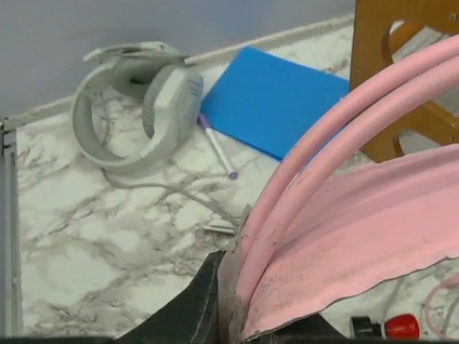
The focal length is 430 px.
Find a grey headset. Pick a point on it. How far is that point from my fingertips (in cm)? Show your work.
Where the fingertips would meet: at (247, 263), depth: about 14.9 cm
Grey headset: at (148, 71), depth: about 63.5 cm
Ahead = object depth - fingertip depth = 63.5 - 14.9 = 48.6 cm
Right of the fingertips: about -17.0 cm
Down from the fingertips: about -22.6 cm
Straight-line distance = sqrt(ahead^2 + right^2 + down^2) = sqrt(48.6^2 + (-17.0)^2 + (-22.6)^2) = 56.2 cm
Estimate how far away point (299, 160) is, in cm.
9.8
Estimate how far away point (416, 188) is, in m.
0.096
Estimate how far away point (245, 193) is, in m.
0.615
